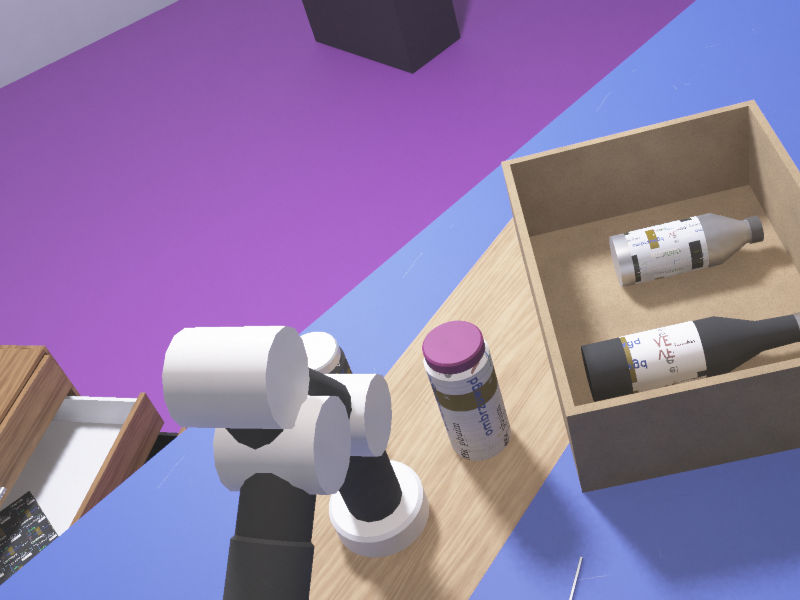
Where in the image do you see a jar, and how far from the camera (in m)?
(466, 390), 0.952 m

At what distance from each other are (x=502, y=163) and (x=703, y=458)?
0.427 m

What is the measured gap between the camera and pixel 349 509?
97.5 cm

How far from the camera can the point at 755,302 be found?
1.092m

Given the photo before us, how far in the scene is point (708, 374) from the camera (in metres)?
1.010

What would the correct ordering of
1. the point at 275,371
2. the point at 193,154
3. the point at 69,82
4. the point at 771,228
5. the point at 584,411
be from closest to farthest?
the point at 275,371
the point at 584,411
the point at 771,228
the point at 193,154
the point at 69,82

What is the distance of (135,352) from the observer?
8.879 ft

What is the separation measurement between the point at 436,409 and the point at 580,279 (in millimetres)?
242

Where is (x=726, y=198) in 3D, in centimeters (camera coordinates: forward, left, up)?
(122.2, -40.0, 12.4)

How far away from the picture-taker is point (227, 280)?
9.292ft

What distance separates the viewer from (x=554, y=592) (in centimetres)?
90.9

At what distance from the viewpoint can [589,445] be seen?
92.7cm

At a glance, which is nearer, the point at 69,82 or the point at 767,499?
the point at 767,499

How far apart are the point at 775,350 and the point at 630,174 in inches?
11.29

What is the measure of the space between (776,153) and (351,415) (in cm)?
56.8

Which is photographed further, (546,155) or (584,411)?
(546,155)

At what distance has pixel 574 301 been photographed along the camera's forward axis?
1160mm

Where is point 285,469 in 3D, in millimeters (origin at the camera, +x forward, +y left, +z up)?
(719, 83, -122)
